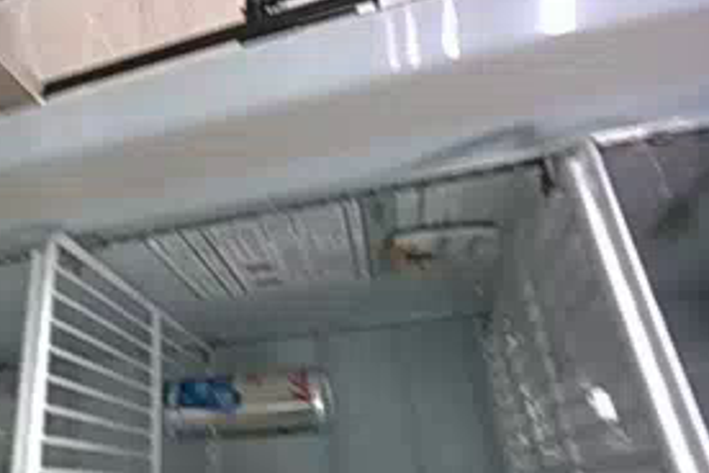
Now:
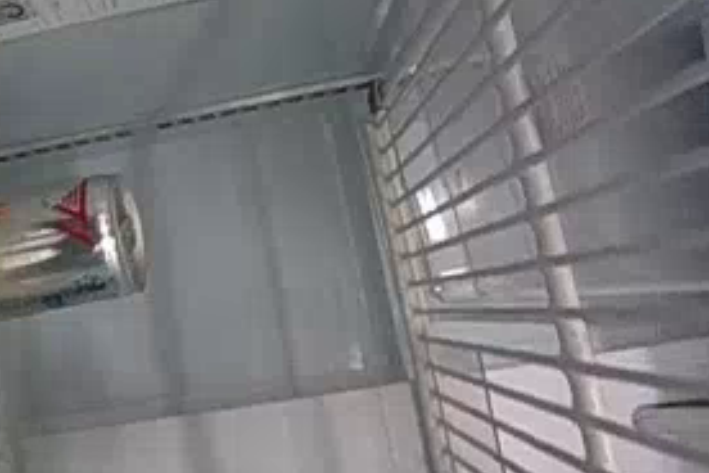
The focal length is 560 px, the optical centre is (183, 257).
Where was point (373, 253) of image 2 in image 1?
[491, 429]
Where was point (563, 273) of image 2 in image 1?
[568, 446]
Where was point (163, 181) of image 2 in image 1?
[338, 363]
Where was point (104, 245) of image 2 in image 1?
[315, 405]
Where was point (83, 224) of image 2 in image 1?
[305, 392]
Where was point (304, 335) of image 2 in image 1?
out of view
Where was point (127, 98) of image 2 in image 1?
[321, 315]
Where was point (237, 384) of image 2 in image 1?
out of view
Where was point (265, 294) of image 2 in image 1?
[409, 450]
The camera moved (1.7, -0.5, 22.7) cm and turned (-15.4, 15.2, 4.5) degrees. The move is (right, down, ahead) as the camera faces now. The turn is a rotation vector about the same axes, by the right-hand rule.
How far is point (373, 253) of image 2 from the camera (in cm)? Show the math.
In image 1: (491, 429)
Lens distortion: small
Without the rotation = (491, 429) rotated by (15.4, -15.2, -4.5) degrees = (316, 248)
Disparity in x = 316 - 373 = -57 px
Pixels from centre = 316 - 183 = 133 px
Depth = (focal length · move right - pixels from centre · move ahead) / disparity = (560 · 1.7 - 133 · 22.7) / (-57) = (952 - 3019.1) / (-57) = -2067.1 / (-57) = 36.3 cm
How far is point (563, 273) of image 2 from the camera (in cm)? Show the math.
In image 1: (568, 446)
Lens distortion: small
Without the rotation = (568, 446) rotated by (15.4, -15.2, -4.5) degrees = (374, 255)
Disparity in x = 374 - 563 = -189 px
Pixels from centre = 374 - 183 = 191 px
Depth = (focal length · move right - pixels from centre · move ahead) / disparity = (560 · 1.7 - 191 · 22.7) / (-189) = (952 - 4335.7) / (-189) = -3383.7 / (-189) = 17.9 cm
